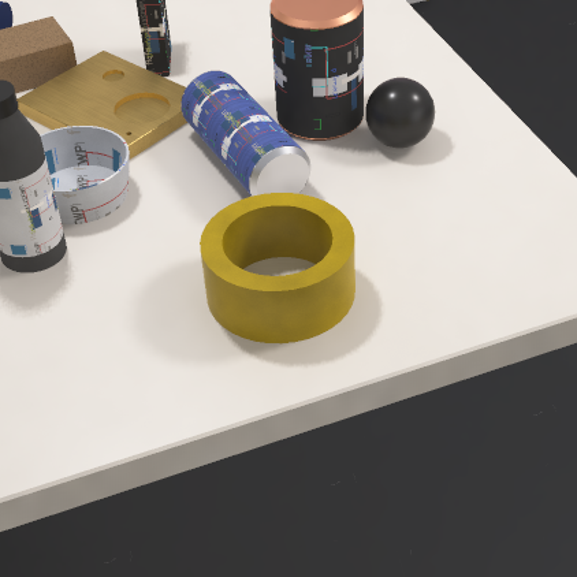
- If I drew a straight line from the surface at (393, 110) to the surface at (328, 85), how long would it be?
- Approx. 0.056 m
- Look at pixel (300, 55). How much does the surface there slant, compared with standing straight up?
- Approx. 0 deg
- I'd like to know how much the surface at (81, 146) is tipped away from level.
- Approx. 80 deg
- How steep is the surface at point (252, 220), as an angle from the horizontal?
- Approx. 90 deg
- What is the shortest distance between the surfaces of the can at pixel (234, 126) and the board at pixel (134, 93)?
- Approx. 0.011 m
